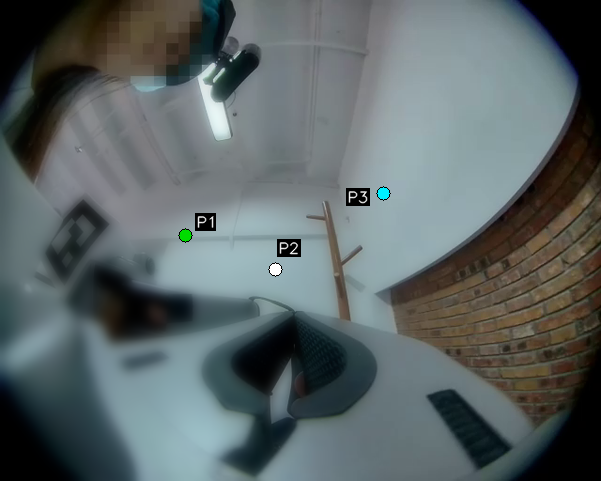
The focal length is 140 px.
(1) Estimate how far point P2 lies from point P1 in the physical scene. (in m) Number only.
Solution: 1.28
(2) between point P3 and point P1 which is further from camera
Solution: point P1
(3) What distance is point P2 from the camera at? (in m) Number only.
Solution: 1.37
